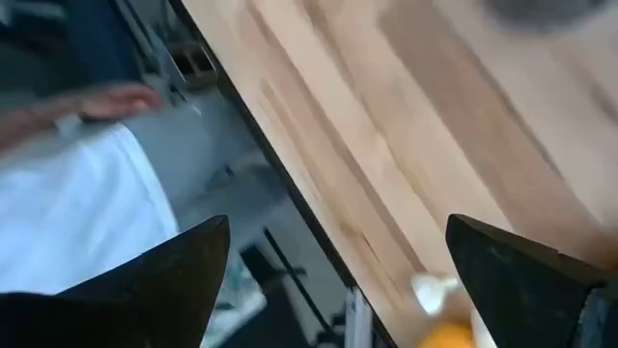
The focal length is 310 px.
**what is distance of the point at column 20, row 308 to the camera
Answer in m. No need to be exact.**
0.04

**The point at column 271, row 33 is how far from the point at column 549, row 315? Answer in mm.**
306

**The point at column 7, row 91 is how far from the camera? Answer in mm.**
1368

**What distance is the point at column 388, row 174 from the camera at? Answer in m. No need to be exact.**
0.27

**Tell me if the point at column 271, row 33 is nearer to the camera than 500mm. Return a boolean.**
true

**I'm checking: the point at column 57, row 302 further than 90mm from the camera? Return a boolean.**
false

